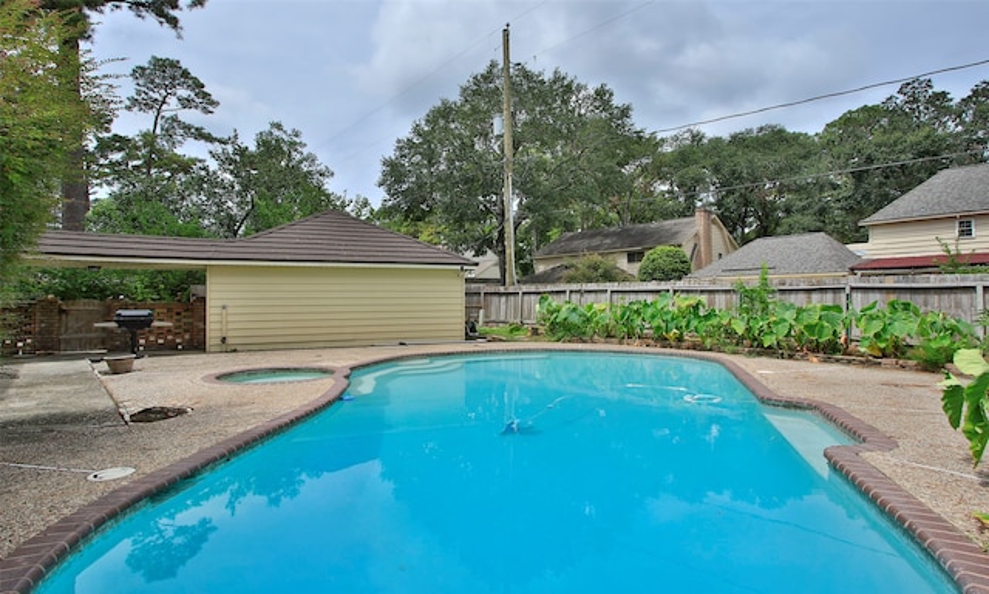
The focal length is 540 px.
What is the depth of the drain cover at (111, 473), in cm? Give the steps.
Edges: (86, 477), (136, 469)
Actual span ≈ 35.2 cm
Span in the image = √((136 − 86)² + (477 − 469)²) = 51 px
Depth = focal length × actual span ÷ span in the image = 540 × 35.2 ÷ 51 = 372.7 cm
